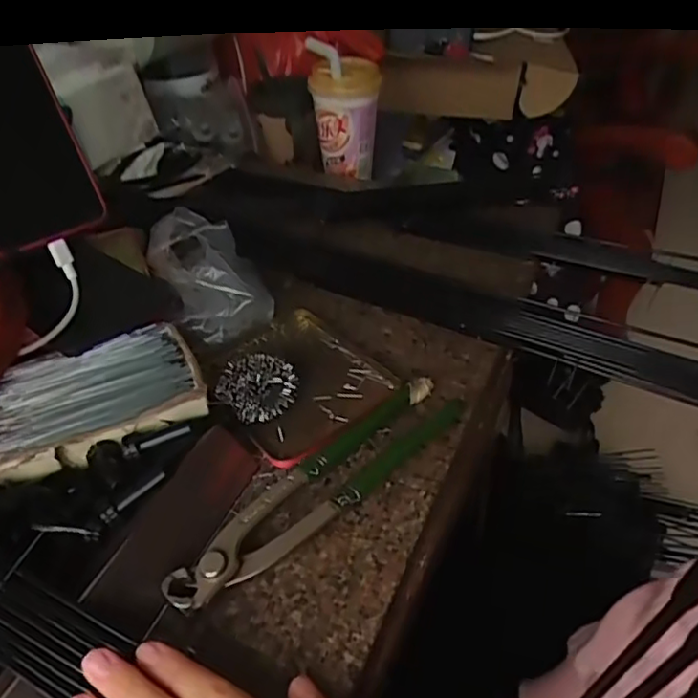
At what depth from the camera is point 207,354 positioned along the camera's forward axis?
44.4 centimetres

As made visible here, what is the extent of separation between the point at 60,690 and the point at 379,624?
0.138 metres

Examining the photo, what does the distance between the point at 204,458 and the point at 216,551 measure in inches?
2.48

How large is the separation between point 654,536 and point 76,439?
1.020m

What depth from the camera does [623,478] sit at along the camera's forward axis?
119.0cm

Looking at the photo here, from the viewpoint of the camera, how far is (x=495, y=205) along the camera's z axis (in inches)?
23.65

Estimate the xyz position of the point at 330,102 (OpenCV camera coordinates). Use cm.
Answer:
(-2.1, -27.7, 70.4)

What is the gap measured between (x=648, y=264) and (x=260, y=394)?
1.080 feet

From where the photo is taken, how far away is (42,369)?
39.6 centimetres

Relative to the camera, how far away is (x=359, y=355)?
1.455 feet

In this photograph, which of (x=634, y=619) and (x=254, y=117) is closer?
(x=634, y=619)

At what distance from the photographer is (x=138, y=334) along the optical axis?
1.363 ft

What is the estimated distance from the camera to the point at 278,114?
764mm

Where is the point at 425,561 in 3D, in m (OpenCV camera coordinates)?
(0.042, 0.117, 0.344)

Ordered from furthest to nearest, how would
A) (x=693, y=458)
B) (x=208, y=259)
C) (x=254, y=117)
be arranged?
(x=693, y=458) > (x=254, y=117) > (x=208, y=259)

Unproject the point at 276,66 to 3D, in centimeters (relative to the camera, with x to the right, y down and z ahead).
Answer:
(-9.5, -37.3, 82.5)

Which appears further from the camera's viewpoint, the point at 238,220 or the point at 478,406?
the point at 238,220

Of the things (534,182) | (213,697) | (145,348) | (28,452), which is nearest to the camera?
(213,697)

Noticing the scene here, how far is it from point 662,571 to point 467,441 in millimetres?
809

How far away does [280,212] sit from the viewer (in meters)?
0.570

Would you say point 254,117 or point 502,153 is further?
point 502,153

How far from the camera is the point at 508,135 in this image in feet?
4.081

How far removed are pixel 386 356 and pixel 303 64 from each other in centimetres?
50.5
